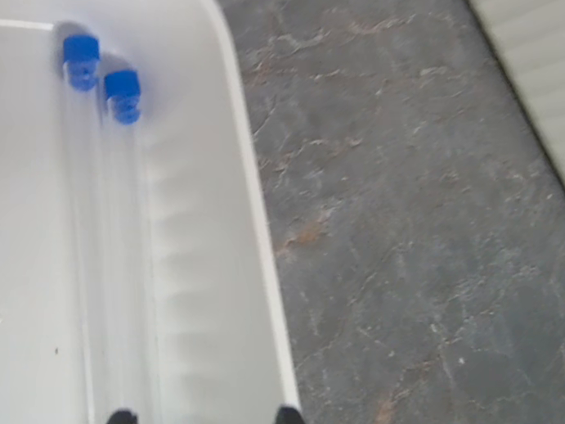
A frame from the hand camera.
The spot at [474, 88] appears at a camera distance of 0.434 m.
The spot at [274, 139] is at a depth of 0.299 m.
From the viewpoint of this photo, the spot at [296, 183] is 0.305 m away.
